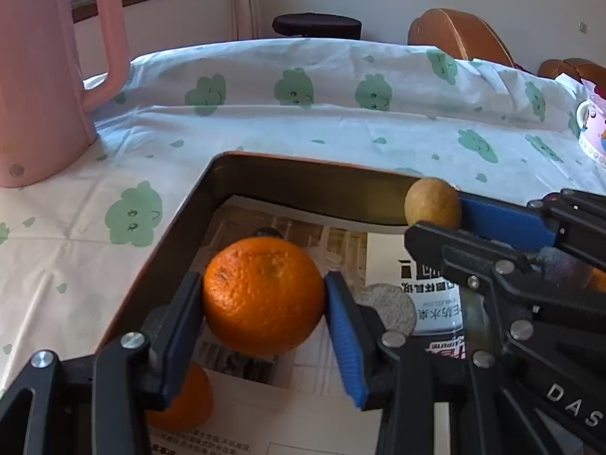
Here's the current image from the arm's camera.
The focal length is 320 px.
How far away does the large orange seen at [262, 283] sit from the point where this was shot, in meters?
0.101 m.
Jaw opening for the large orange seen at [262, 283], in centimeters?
4.2 cm.
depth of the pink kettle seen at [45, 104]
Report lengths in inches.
9.1 in.
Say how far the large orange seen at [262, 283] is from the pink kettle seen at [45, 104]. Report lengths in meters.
0.268 m.
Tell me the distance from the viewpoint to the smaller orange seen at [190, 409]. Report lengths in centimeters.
9.7 cm.
